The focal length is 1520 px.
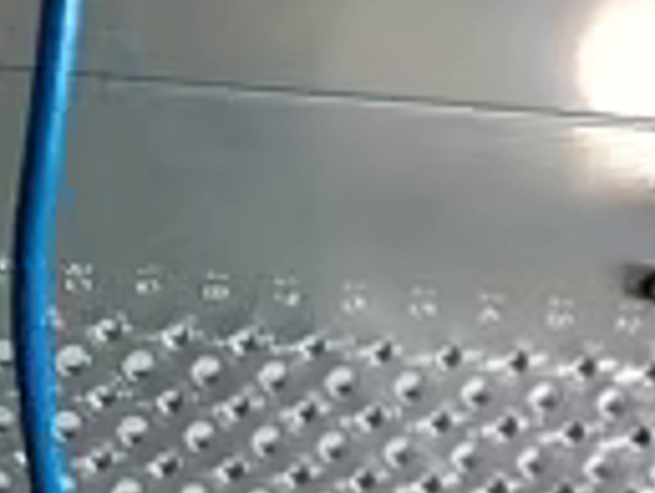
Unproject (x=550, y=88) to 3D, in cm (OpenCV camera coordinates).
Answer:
(6.0, -4.2, 44.7)

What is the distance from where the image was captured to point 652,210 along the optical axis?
0.46 m

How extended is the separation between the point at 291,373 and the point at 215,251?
4.3 cm

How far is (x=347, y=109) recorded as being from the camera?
0.44m

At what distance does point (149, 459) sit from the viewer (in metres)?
0.45

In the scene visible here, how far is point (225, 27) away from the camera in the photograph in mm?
430

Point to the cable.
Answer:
[43, 292]

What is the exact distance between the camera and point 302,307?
1.470 ft

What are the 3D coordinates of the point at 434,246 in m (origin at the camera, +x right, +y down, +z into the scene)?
(0.030, 0.000, 0.451)

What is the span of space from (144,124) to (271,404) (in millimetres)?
90

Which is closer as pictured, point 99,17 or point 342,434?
point 99,17

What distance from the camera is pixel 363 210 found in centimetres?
44.5

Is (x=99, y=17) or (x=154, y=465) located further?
(x=154, y=465)

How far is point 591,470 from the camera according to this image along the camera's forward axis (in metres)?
0.47

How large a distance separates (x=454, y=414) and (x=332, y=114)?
9.6 centimetres

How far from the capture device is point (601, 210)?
456 millimetres

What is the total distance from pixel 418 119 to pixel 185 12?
0.07m
